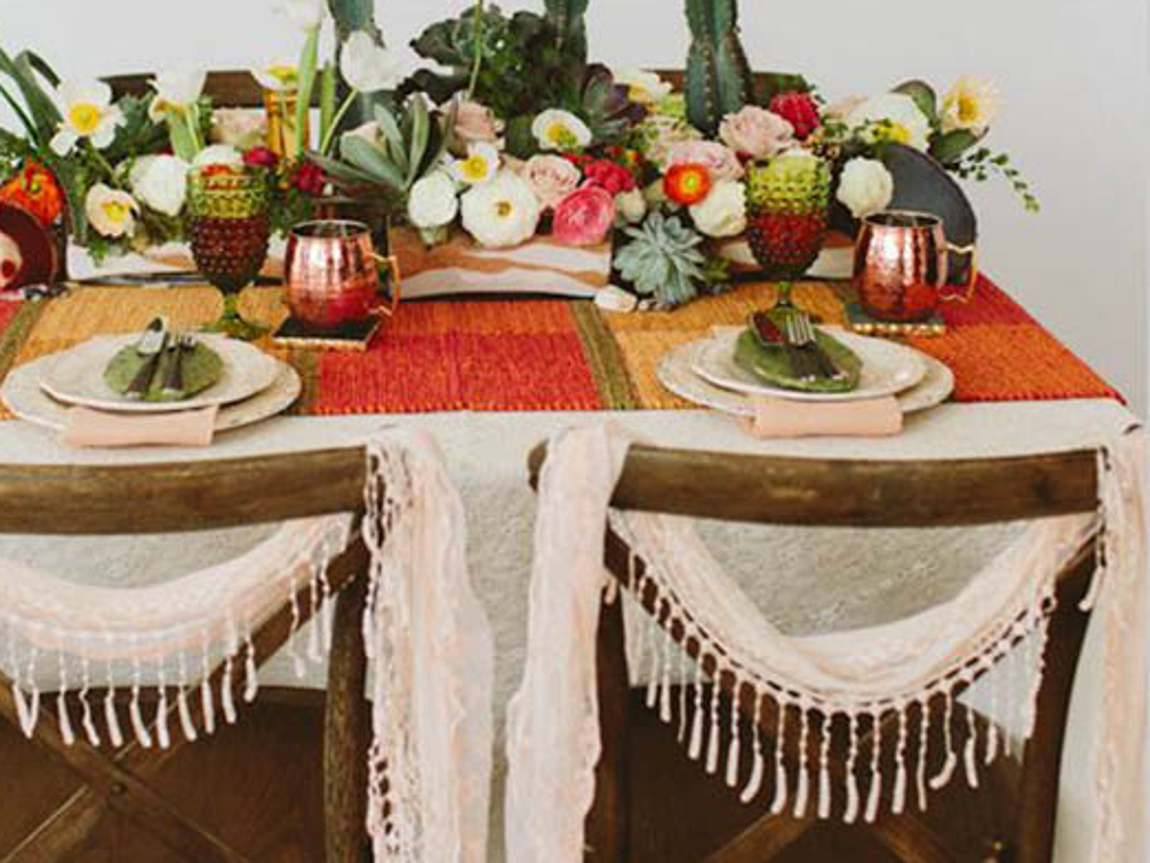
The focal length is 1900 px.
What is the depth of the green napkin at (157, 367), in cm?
171.1
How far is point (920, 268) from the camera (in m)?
1.97
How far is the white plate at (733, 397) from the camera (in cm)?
175.1
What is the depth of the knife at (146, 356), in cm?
170.6
